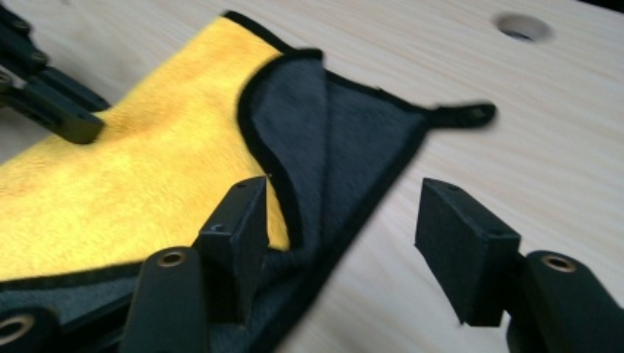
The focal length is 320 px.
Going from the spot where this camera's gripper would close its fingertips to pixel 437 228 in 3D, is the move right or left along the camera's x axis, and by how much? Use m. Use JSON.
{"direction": "right", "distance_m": 0.026}

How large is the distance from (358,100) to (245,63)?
0.097 meters

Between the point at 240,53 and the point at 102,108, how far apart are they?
11.1cm

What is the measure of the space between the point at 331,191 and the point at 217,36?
182 mm

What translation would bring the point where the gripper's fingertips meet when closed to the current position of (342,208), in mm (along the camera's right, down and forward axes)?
(8, 11, 64)

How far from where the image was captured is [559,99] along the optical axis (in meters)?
0.232

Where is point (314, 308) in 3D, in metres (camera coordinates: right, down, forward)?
(0.001, 0.061, 0.147)

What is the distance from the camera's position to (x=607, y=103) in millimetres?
229

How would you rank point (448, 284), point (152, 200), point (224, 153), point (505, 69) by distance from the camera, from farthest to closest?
1. point (505, 69)
2. point (224, 153)
3. point (152, 200)
4. point (448, 284)

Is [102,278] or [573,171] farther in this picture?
[573,171]

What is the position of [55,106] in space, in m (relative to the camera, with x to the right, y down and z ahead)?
(-0.148, -0.040, 0.183)

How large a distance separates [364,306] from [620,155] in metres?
0.192

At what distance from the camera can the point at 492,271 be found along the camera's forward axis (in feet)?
0.229

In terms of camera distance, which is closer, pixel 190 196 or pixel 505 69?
pixel 190 196

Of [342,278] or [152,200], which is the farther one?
[152,200]

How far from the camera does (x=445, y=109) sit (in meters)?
0.224

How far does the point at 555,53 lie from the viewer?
267 mm

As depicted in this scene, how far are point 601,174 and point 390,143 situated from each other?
12.6 centimetres

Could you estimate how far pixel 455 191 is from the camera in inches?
3.49

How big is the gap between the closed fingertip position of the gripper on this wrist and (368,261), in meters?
0.064

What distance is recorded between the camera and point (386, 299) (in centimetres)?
15.0

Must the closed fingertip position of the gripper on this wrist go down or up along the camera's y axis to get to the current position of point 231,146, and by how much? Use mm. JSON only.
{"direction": "up", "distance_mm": 26}

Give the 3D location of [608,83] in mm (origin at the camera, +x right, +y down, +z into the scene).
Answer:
(227, -71, 243)

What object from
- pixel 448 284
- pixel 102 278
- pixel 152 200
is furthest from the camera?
pixel 152 200

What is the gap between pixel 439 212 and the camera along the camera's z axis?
0.088 metres

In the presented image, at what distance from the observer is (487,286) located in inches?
2.81

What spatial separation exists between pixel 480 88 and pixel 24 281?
11.90 inches
